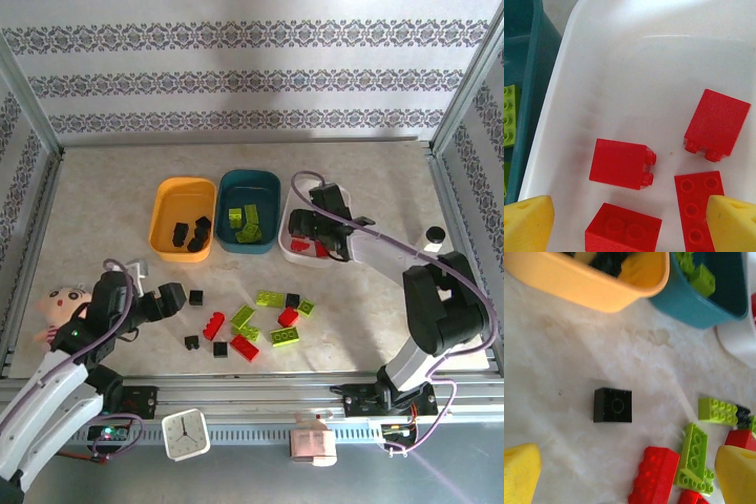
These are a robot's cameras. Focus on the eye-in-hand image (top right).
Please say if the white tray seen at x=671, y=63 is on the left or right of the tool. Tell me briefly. My answer: right.
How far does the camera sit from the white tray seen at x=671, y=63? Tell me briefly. Its depth is about 187 millimeters.
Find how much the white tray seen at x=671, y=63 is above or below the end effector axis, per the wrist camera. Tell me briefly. Jog 44 millimeters up.
